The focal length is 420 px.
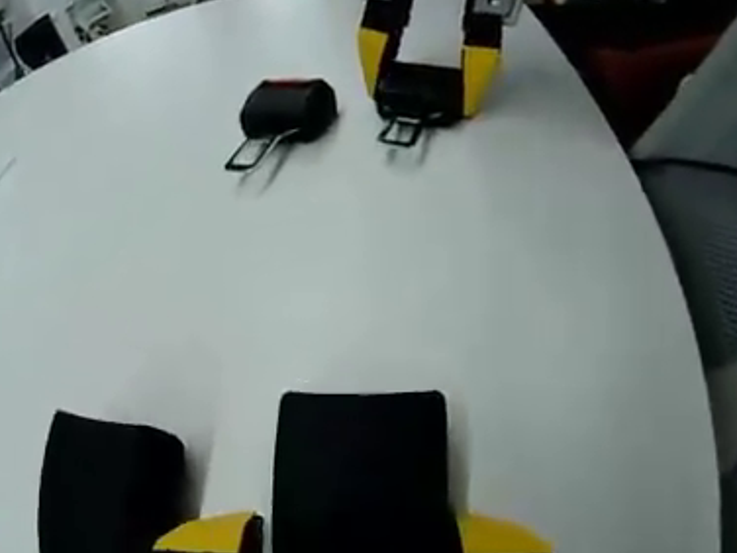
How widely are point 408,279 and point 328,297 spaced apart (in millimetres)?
35

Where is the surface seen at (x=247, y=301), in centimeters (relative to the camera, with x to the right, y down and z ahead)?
(-5.2, 1.0, 17.5)

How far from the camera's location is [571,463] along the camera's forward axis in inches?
4.98

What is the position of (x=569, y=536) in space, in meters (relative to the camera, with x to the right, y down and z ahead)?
(0.072, 0.088, 0.111)

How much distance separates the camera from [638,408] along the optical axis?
5.33 inches

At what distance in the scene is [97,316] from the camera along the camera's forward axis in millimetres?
176

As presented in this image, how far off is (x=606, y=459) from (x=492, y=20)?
23.5 centimetres

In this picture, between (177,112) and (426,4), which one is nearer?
(177,112)

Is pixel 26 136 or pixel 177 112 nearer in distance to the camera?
pixel 177 112

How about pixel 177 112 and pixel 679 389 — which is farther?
pixel 177 112

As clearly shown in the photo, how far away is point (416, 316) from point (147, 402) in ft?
0.39

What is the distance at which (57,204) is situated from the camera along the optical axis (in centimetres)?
23.8

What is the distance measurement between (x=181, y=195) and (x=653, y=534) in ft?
0.94

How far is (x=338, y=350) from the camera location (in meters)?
0.16

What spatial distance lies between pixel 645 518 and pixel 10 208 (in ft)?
1.50

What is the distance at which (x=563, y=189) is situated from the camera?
206 millimetres

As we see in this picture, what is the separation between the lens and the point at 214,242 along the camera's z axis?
197 mm

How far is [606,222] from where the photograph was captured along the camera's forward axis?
19.2cm

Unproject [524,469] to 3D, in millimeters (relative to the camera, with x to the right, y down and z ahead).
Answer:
(56, 67, 127)

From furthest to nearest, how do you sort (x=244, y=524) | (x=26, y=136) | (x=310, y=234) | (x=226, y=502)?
(x=26, y=136)
(x=310, y=234)
(x=226, y=502)
(x=244, y=524)

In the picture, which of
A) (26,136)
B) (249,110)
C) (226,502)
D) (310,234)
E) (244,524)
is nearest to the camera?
(244,524)

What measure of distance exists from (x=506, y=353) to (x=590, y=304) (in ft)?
0.16

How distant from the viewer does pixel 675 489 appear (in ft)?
0.37
